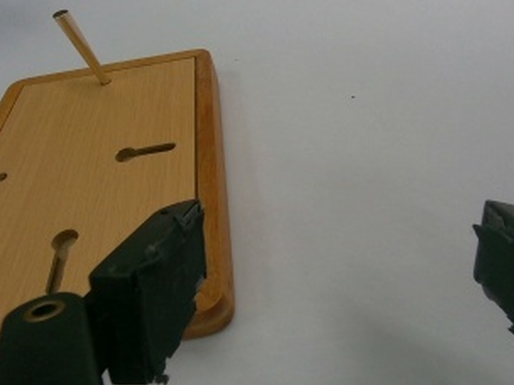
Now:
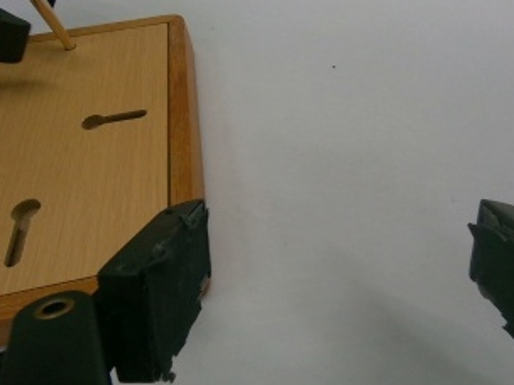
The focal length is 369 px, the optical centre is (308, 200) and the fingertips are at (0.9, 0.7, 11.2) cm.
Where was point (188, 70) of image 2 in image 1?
[214, 103]
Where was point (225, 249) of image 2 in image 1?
[248, 278]
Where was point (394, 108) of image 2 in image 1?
[410, 132]
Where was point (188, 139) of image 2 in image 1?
[214, 171]
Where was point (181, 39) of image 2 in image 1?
[208, 73]
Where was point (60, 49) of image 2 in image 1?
[96, 84]
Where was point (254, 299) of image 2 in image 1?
[275, 329]
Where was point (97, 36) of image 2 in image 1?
[129, 71]
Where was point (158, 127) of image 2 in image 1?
[186, 159]
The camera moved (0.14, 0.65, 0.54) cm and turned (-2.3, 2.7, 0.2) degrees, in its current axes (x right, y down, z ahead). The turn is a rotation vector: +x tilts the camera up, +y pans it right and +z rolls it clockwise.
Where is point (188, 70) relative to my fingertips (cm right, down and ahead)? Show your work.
In image 1: (214, 103)
Lens distortion: small
Corrected for the turn = (214, 103) rotated by (2.3, -2.7, -0.2) degrees = (194, 86)
Disparity in y = 86 − 70 = 16 px
Pixels from centre = 86 − 200 = -114 px
Depth = (focal length × move down − pixels from centre × move ahead) ÷ disparity = (369 × 0.65 − (-114) × 0.54) ÷ 16 = (239.85 − (-61.56)) ÷ 16 = 301.41 ÷ 16 = 18.8 cm
Right of the camera = (x − centre x) × depth ÷ focal length = (188 − 308) × 18.8 ÷ 369 = -6.1 cm
Down from the camera = (y − centre y) × depth ÷ focal length = (70 − 200) × 18.8 ÷ 369 = -6.6 cm
Offset = (right, down, depth) − fingertips = (-6.1, -6.6, 18.8) − (0.9, 0.7, 11.2) = (-7.0, -7.3, 7.6) cm
Between the fingers? no
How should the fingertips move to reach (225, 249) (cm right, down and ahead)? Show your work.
In image 1: (248, 278)
Lens distortion: small
Corrected for the turn = (248, 278) rotated by (2.3, -2.7, -0.2) degrees = (231, 263)
Disparity in y = 263 − 249 = 14 px
Pixels from centre = 263 − 200 = 63 px
Depth = (focal length × move down − pixels from centre × move ahead) ÷ disparity = (369 × 0.65 − 63 × 0.54) ÷ 14 = (239.85 − 34.02) ÷ 14 = 205.83 ÷ 14 = 14.7 cm
Right of the camera = (x − centre x) × depth ÷ focal length = (225 − 308) × 14.7 ÷ 369 = -3.3 cm
Down from the camera = (y − centre y) × depth ÷ focal length = (249 − 200) × 14.7 ÷ 369 = 2.0 cm
Offset = (right, down, depth) − fingertips = (-3.3, 2.0, 14.7) − (0.9, 0.7, 11.2) = (-4.2, 1.3, 3.5) cm
Between the fingers? no
